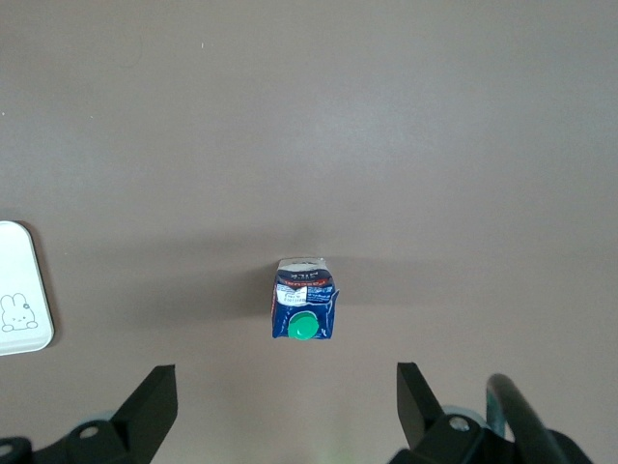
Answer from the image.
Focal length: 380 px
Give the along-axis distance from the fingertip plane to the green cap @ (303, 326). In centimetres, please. The green cap @ (303, 326) is 24.5 centimetres ahead.
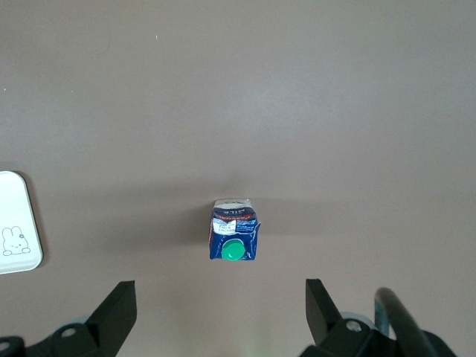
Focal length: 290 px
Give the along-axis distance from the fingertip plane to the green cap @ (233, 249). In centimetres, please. The green cap @ (233, 249) is 24.9 centimetres ahead.
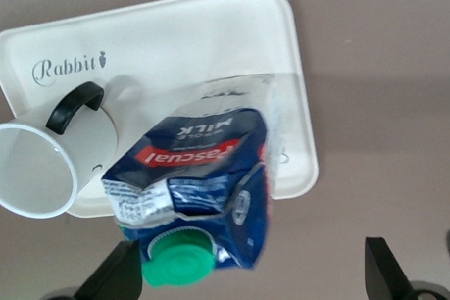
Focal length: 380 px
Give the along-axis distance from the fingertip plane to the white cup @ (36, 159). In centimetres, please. The white cup @ (36, 159) is 20.5 centimetres ahead.
